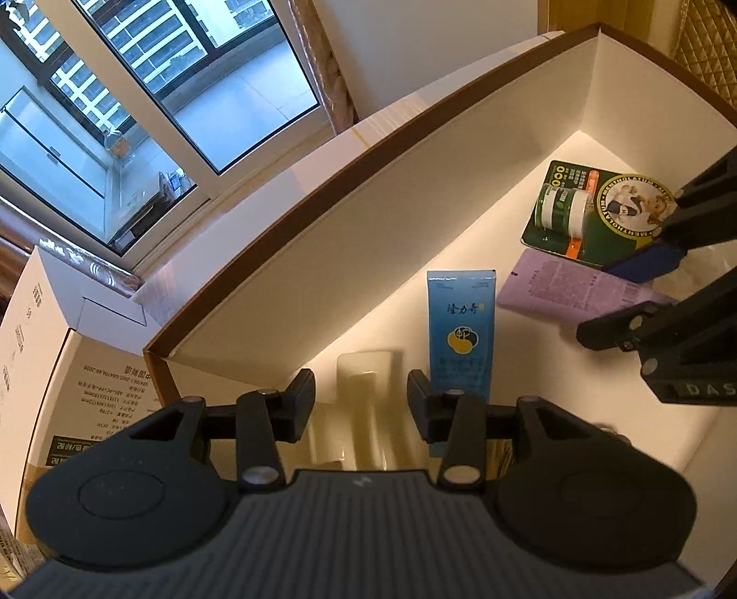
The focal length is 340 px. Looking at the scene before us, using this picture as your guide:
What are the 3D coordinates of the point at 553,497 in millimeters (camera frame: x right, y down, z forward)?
(36, 38, 48)

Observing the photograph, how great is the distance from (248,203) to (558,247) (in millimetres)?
261

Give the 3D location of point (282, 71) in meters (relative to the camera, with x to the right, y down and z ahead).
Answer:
(-0.514, -1.430, 1.837)

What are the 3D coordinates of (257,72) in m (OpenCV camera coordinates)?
(-0.719, -1.527, 1.937)

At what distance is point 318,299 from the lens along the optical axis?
178 millimetres

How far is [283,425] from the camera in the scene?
0.328ft

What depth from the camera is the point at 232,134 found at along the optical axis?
5.325 feet

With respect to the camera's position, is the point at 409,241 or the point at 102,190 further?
the point at 102,190

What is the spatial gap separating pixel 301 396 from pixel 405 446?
8.2cm

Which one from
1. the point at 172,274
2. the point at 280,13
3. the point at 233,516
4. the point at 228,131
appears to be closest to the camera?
the point at 233,516

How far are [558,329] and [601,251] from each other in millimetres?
59

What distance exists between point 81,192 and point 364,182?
7.112ft

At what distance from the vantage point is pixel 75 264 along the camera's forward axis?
940mm

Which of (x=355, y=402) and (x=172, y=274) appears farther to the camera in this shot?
(x=172, y=274)

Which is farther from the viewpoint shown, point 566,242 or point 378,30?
point 378,30

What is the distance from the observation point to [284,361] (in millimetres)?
202

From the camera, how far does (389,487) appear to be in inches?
2.25

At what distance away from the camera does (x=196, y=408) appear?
0.281ft

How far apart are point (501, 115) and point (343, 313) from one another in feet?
0.482

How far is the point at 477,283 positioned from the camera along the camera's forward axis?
211 mm

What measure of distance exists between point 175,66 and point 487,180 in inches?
112.23

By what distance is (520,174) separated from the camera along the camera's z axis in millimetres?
225

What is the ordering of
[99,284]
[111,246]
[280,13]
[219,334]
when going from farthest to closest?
[111,246]
[280,13]
[99,284]
[219,334]
